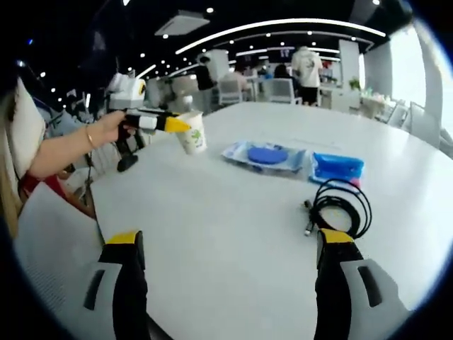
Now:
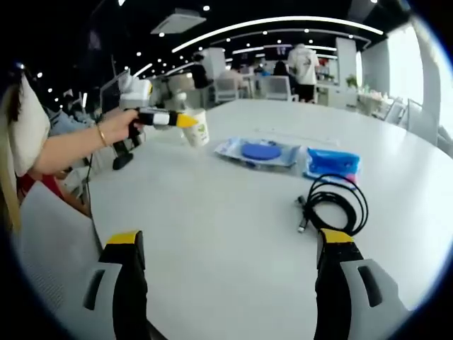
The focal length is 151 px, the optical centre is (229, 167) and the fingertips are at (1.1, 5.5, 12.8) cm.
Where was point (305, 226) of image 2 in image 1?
[311, 229]
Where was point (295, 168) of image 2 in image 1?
[301, 173]
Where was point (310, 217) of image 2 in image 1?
[316, 221]
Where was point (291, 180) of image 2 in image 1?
[298, 184]
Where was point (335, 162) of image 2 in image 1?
[340, 166]
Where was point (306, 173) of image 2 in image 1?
[312, 178]
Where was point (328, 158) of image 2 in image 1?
[333, 162]
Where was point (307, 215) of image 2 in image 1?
[313, 219]
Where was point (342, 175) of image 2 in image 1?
[346, 179]
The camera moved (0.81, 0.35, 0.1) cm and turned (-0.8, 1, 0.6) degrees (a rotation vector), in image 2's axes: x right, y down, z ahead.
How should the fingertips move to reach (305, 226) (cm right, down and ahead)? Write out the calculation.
In image 1: (311, 229)
Lens distortion: too large to triangulate
Estimated depth ~ 19.1 cm
Right of the camera ~ 11.3 cm
Down from the camera ~ 8.8 cm
From the fingertips = (right, down, depth) - fingertips = (11.3, 8.8, 19.1) - (1.1, 5.5, 12.8) = (10.2, 3.3, 6.3) cm
Between the fingers? no
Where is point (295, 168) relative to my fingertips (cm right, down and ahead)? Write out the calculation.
In image 1: (301, 173)
Lens distortion: small
With the camera's turn undone = (301, 173) rotated by (0.8, -1, -0.6) degrees = (298, 170)
Disparity in x = 298 - 295 = 3 px, too small to triangulate
Estimated depth ~ 31.3 cm
Right of the camera ~ 14.8 cm
Down from the camera ~ 0.3 cm
From the fingertips = (right, down, depth) - fingertips = (14.8, 0.3, 31.3) - (1.1, 5.5, 12.8) = (13.7, -5.2, 18.5) cm
Between the fingers? no
